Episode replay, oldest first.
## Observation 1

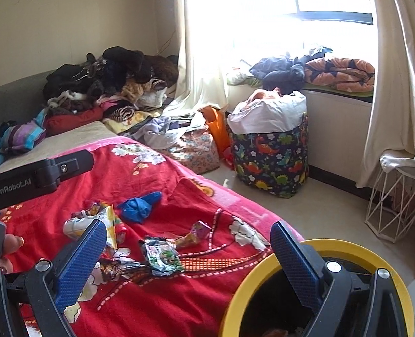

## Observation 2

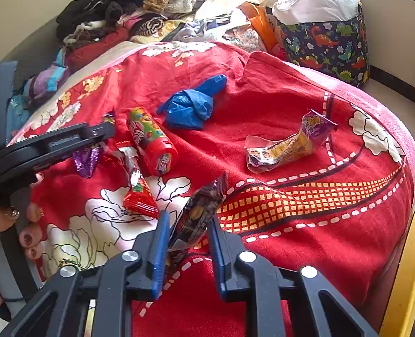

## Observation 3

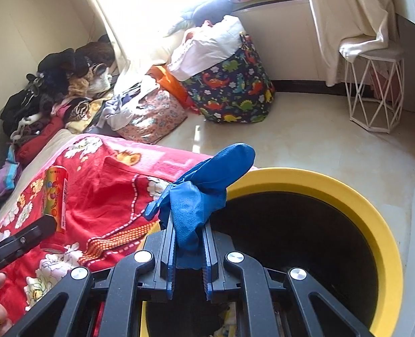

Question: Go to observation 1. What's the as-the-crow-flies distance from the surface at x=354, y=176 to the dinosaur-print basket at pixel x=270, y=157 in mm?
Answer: 673

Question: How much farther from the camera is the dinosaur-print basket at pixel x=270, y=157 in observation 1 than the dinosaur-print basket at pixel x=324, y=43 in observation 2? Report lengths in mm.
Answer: 426

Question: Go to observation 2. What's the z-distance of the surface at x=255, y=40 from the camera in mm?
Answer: 1161

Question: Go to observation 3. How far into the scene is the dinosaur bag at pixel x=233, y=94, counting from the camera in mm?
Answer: 1080

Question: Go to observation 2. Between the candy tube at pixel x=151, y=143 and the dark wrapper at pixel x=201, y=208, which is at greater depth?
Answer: candy tube

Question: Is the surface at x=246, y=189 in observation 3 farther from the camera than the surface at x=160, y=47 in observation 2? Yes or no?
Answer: No.

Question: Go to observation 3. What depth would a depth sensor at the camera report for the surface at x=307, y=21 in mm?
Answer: 844

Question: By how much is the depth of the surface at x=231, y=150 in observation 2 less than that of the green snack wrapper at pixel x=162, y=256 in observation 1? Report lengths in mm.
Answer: 74

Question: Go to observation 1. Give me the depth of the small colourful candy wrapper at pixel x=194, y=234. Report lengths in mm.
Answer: 308

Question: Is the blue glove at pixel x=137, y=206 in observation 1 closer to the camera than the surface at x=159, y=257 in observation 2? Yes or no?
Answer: No.

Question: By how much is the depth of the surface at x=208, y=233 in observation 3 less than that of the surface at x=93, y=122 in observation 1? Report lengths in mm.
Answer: 1400

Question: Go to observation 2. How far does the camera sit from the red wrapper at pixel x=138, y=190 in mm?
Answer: 152

